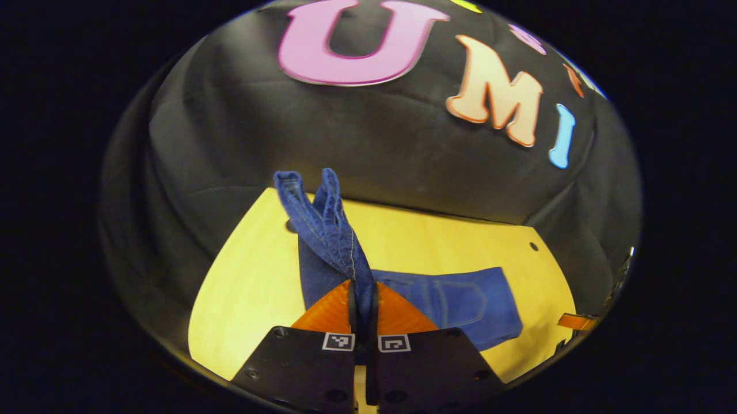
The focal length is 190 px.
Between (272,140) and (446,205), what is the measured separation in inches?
18.48

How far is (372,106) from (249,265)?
39.4 centimetres

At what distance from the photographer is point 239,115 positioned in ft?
0.934

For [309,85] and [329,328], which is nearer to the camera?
[329,328]

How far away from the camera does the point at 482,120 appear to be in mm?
285

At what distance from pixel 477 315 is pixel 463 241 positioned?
22.8 cm

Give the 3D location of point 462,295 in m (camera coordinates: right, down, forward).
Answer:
(0.176, 0.179, 0.278)

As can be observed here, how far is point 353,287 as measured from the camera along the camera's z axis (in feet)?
0.394

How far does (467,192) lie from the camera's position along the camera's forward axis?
0.432 m

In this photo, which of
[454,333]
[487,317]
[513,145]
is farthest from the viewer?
[513,145]

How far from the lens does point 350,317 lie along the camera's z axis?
0.084 m

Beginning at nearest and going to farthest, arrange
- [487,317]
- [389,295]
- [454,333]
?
[454,333]
[389,295]
[487,317]

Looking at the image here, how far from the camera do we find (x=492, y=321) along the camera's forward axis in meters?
0.220

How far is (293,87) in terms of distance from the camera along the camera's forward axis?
0.846 ft

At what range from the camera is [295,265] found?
0.283 metres

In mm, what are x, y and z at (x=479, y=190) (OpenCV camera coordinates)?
(297, -61, 425)

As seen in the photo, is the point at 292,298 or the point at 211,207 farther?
the point at 211,207

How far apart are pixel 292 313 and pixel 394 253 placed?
0.225 meters

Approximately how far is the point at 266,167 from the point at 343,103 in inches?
9.84

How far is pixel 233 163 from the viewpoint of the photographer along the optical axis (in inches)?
14.26

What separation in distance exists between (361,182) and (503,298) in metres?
0.441

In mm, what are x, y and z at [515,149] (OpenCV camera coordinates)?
(359, -172, 320)

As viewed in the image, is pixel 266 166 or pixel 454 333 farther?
pixel 266 166
